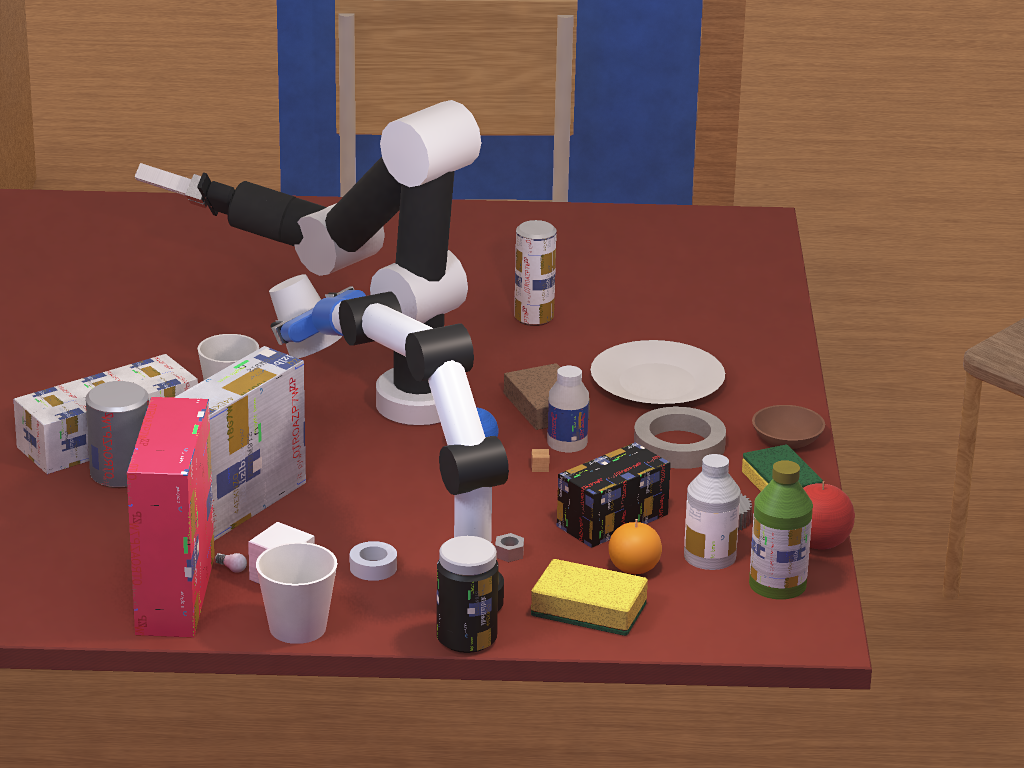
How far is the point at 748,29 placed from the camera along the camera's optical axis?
23.616 feet

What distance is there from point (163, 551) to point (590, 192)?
2441 mm

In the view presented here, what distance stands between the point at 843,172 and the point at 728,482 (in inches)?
128.56

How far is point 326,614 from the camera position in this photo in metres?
3.157

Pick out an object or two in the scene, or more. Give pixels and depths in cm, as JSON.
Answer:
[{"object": "plate", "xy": [657, 372], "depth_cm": 371.3}, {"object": "cup", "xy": [297, 590], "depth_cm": 310.7}]

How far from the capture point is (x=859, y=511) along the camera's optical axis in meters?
5.149

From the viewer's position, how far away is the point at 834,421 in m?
5.438

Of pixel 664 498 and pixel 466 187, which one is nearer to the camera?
pixel 664 498

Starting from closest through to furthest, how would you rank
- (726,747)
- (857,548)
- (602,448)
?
(602,448) < (726,747) < (857,548)

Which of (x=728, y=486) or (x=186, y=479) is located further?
(x=728, y=486)

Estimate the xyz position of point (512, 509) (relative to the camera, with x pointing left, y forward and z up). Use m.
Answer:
(-0.001, 3.413, -0.149)

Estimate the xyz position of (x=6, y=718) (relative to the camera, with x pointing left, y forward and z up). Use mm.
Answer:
(796, 4542, -527)

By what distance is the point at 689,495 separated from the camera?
327.9 centimetres

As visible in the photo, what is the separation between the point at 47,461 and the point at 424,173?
0.570m

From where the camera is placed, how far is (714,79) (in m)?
5.089

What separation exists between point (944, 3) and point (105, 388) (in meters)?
4.375

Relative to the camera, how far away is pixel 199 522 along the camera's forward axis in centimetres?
316.9

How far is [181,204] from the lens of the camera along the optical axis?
4143 millimetres
